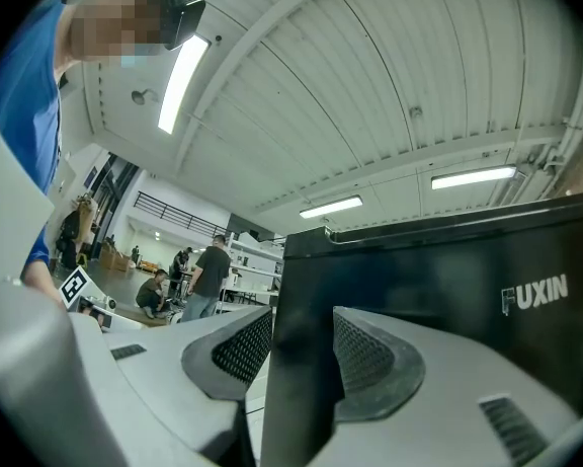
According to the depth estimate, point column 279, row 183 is 9 feet from the camera.
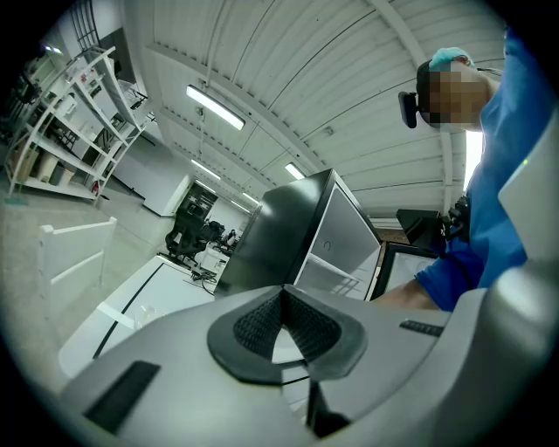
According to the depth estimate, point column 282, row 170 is 10 feet from the camera.
